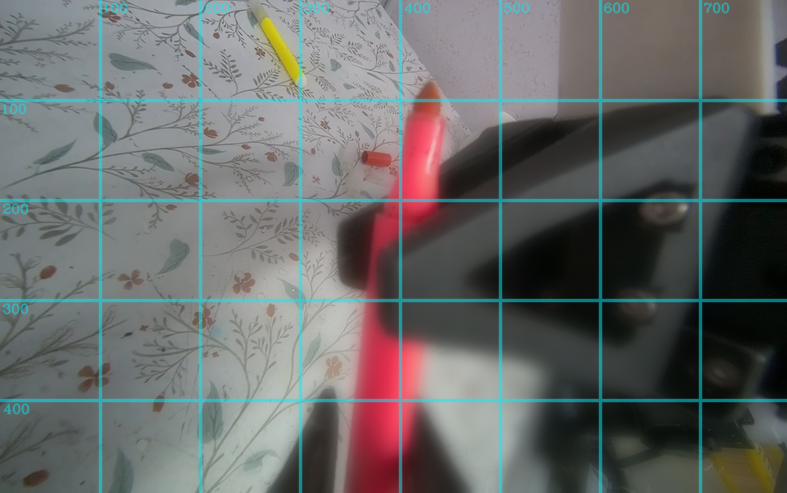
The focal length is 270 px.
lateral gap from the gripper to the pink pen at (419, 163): 1.1 centimeters right
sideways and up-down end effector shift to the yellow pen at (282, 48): 10.6 centimeters left, 13.8 centimeters up
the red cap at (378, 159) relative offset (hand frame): 1.3 centimeters right, 1.9 centimeters up, 30.2 centimeters forward
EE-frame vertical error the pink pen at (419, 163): 7.6 centimeters up
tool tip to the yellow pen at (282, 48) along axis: 35.6 centimeters
